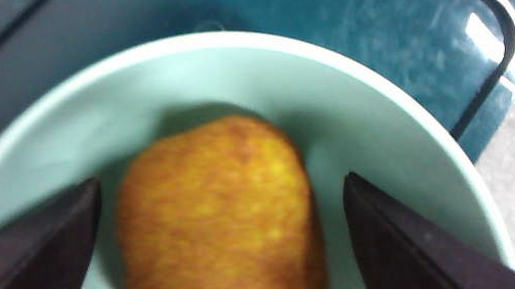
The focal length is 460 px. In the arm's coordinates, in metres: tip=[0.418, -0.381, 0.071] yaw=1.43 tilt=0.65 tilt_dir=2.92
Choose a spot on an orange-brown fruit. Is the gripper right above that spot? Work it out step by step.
Orange-brown fruit: pixel (217, 224)
Going straight down, the gripper lands at: (228, 188)
Gap right in the image ≈ -0.003 m
Gap up in the image ≈ -0.008 m
Image right, in the arm's axes = (cos(yaw), sin(yaw)) = (cos(1.43), sin(1.43)) = (0.140, 0.990)
Image up, in the arm's axes = (-sin(yaw), cos(yaw)) = (-0.990, 0.140)
Move = gap right × image right + gap up × image up = -0.003 × (0.140, 0.990) + (-0.008) × (-0.990, 0.140) = (0.007, -0.004) m
Goal = tip + move = (0.418, -0.381) + (0.007, -0.004) = (0.425, -0.385) m
Length of the move = √(0.007² + (-0.004)²) = 0.008 m
Lined up (within 0.02 m)? 0.008 < 0.02, so yes
